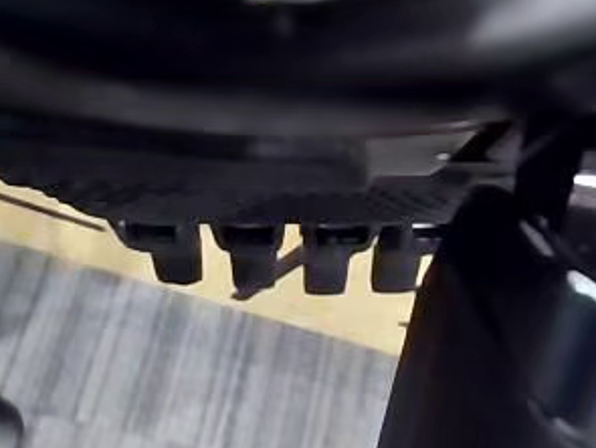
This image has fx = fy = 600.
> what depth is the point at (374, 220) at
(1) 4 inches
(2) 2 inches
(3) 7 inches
(1) 4 inches
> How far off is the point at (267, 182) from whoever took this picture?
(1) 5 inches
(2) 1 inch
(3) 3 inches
(3) 3 inches
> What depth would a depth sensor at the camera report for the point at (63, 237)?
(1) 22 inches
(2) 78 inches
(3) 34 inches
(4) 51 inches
(1) 22 inches
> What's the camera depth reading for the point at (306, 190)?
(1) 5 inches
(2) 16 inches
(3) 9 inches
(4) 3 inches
(4) 3 inches
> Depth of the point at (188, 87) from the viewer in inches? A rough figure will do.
2 inches
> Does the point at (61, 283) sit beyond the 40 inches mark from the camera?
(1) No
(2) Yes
(1) No
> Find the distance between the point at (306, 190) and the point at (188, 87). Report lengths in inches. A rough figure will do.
1 inch
